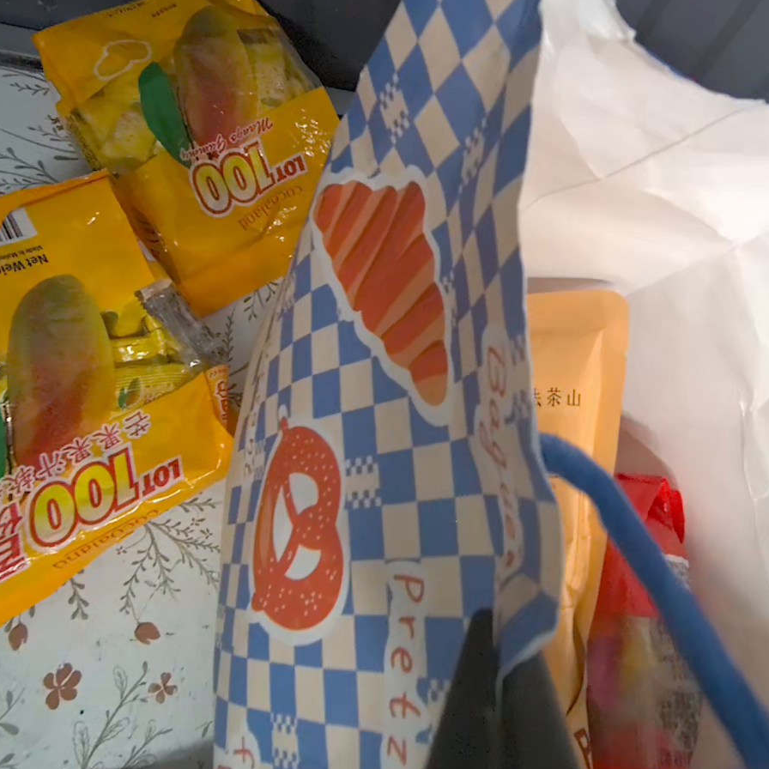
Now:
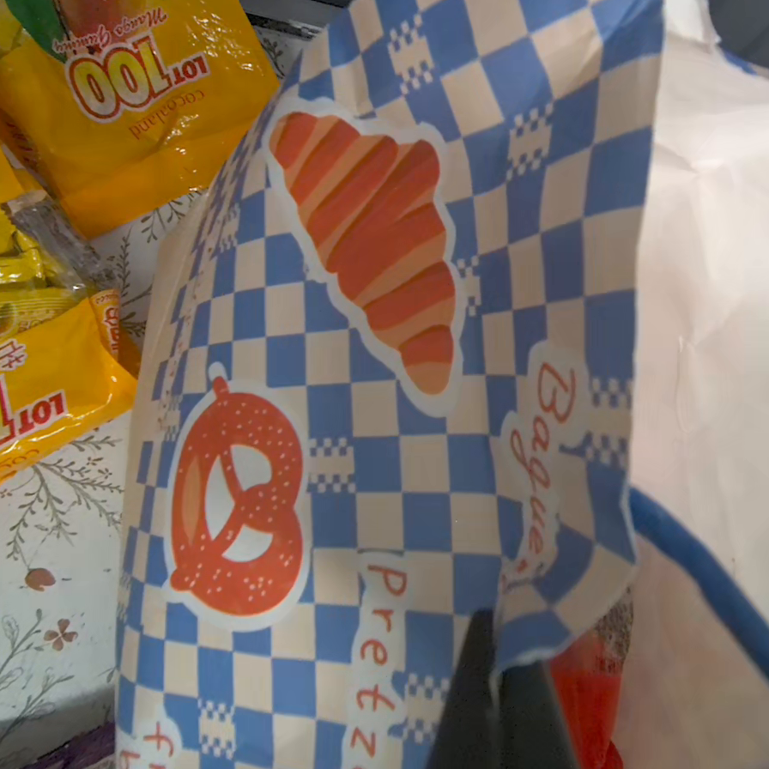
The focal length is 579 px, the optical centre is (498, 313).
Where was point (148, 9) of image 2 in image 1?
[257, 119]
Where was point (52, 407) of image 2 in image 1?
[170, 471]
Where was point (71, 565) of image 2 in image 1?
[174, 620]
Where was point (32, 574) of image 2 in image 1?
[140, 628]
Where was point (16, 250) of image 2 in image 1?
[144, 330]
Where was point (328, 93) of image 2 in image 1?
moved
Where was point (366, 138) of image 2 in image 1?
moved
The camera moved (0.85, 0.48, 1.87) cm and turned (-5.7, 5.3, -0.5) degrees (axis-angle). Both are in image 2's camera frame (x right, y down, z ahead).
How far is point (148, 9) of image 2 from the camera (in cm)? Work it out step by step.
Same point in image 1: (257, 119)
Lens distortion: small, but non-square pixels can throw off triangulation
Depth by eye ≈ 30.2 cm
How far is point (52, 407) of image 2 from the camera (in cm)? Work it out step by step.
Same point in image 1: (170, 471)
Lens distortion: small, but non-square pixels can throw off triangulation
Depth by eye ≈ 23.9 cm
